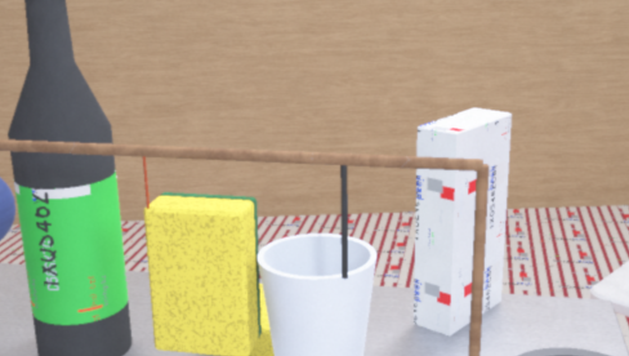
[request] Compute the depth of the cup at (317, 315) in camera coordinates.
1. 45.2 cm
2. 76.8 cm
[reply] 1
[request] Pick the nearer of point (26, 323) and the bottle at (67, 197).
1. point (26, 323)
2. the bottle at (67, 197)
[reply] 2
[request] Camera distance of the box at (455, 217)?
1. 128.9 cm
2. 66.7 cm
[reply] 2
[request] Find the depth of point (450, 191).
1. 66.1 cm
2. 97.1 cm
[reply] 1
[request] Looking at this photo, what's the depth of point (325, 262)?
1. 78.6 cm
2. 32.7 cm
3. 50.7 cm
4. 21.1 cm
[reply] 3
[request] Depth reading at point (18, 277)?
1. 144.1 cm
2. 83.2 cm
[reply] 2
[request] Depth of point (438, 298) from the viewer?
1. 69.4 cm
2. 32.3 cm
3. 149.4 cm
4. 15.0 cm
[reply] 1
